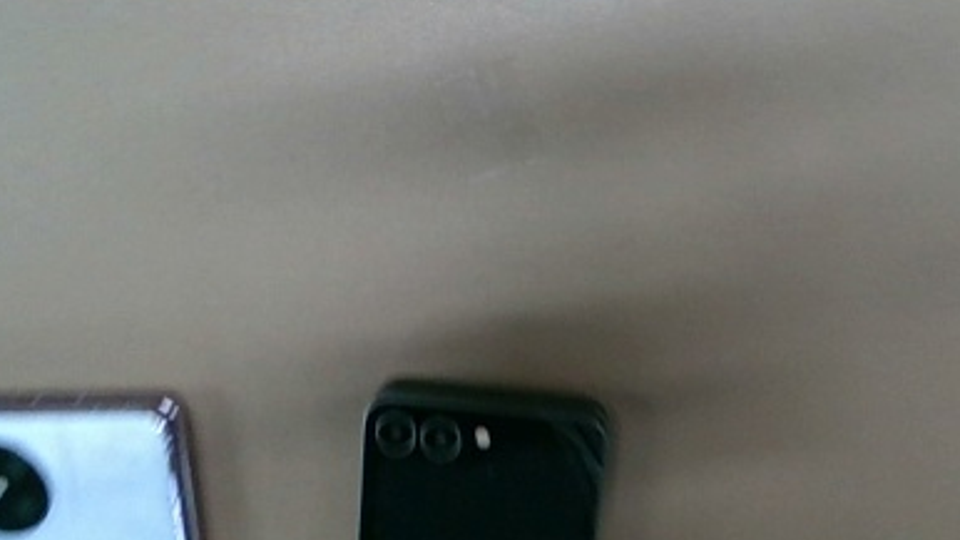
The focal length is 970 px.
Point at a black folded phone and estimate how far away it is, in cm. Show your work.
Position in the image: (478, 521)
Edges: (361, 502), (598, 530)
Apparent size = √((598 − 361)² + (530 − 502)²) = 239 px
Real size ≈ 7.0 cm
Depth = focal length × real size ÷ apparent size = 970 × 7.0 ÷ 239 = 28.4 cm
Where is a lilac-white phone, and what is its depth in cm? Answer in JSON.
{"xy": [65, 521], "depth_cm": 28.9}
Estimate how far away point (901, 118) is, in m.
0.269
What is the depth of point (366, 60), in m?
0.269
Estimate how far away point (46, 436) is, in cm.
28.3
